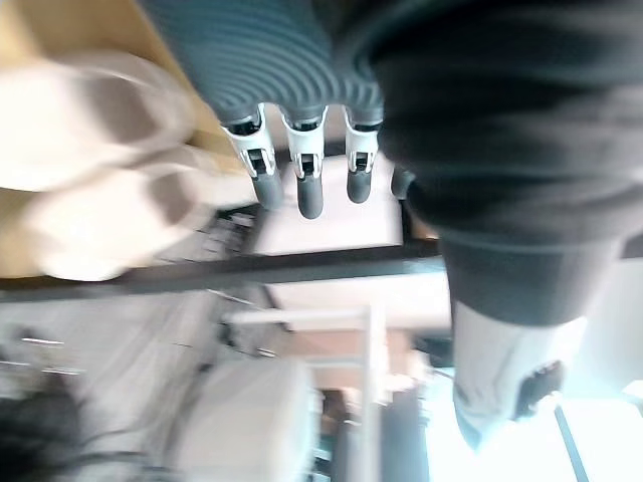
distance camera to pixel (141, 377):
877 millimetres
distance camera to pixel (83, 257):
266 millimetres
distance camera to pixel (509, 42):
37 millimetres
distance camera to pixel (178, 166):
355 millimetres
